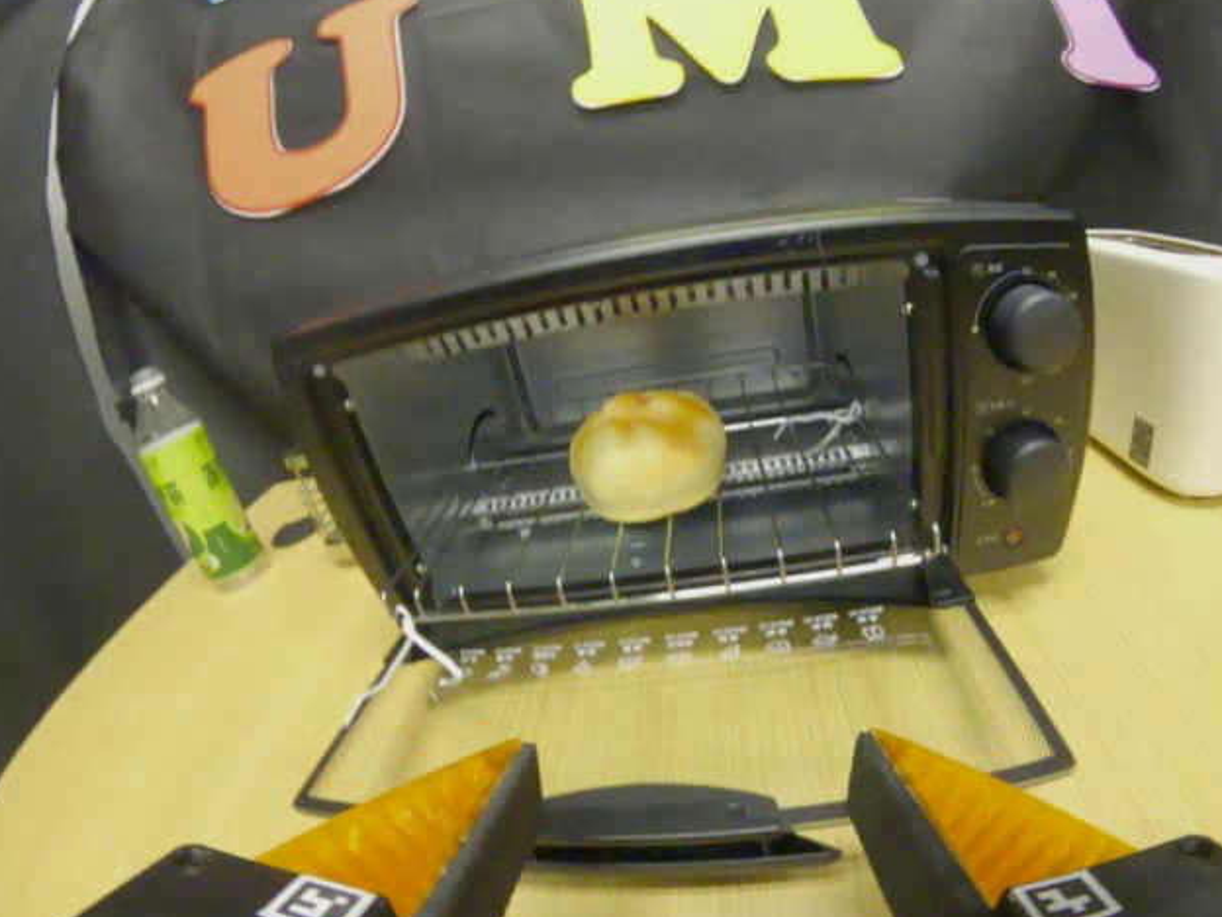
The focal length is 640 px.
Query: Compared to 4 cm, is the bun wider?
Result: yes
